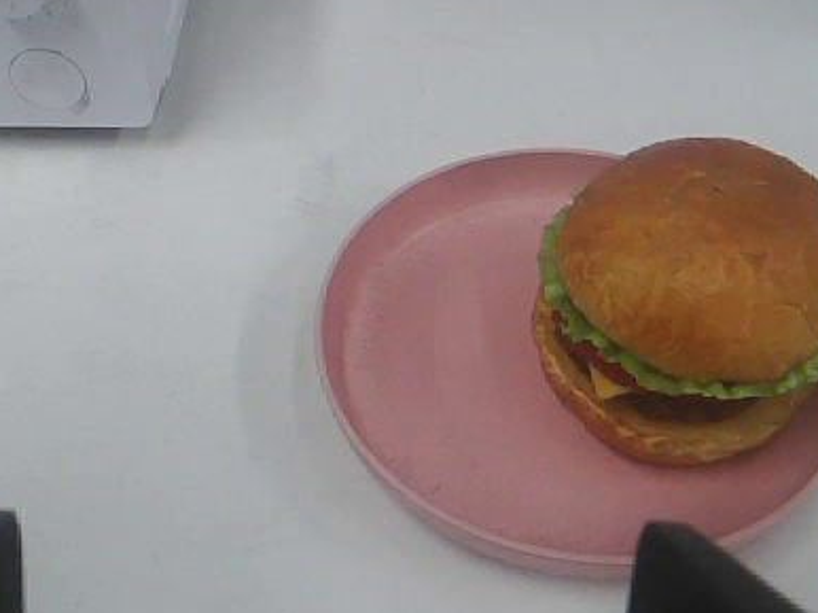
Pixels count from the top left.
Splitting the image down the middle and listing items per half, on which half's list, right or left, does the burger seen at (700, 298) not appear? left
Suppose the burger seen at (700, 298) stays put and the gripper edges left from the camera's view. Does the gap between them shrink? no
